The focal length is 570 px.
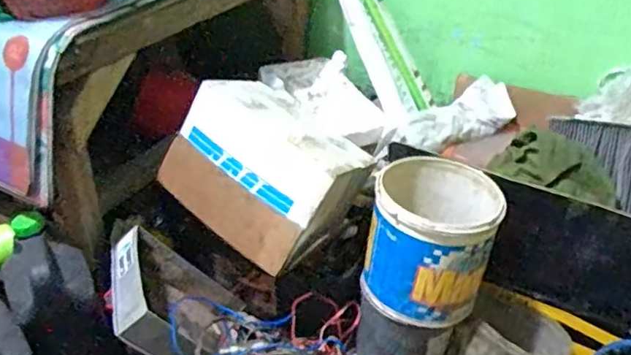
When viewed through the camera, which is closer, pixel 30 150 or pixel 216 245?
pixel 30 150

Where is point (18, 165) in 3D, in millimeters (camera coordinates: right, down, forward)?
(-417, -17, 762)

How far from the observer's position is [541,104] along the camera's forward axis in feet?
3.871

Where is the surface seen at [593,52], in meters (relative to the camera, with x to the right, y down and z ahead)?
(0.497, -0.226, 1.058)

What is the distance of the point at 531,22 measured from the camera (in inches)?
42.87

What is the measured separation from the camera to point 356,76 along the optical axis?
4.374 ft

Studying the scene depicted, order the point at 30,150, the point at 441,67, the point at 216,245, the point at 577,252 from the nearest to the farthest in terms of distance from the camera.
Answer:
1. the point at 30,150
2. the point at 577,252
3. the point at 216,245
4. the point at 441,67

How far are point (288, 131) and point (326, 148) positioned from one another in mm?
65

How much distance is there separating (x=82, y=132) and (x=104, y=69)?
101mm

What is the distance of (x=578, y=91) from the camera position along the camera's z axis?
1.090 m

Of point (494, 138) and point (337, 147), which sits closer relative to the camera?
point (337, 147)

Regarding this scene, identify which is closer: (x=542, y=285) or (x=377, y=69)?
(x=542, y=285)

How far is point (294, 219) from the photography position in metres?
0.834

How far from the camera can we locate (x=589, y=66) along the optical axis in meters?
1.070

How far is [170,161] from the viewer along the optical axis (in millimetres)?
902

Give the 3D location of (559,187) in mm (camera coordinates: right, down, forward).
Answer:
(387, 14, 946)

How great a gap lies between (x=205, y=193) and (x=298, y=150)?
162mm

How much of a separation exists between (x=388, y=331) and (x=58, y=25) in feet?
2.127

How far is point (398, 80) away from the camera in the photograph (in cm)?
117.5

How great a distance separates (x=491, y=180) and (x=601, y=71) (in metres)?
0.362

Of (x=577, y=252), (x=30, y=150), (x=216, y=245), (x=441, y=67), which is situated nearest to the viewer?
(x=30, y=150)

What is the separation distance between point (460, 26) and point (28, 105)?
2.675 feet

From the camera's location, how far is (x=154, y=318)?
77.3cm
